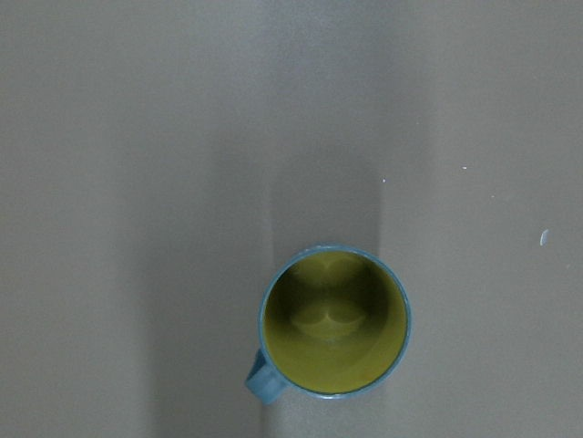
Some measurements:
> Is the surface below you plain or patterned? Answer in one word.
Plain
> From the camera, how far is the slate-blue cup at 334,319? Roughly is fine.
Around 13 in.
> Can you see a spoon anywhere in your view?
No, there is no spoon in view.
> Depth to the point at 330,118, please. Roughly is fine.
Around 13 in.
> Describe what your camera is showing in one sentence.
An empty blue mug with a yellow-green inside sits on a grey surface, seen from above with its handle pointing to the lower left.
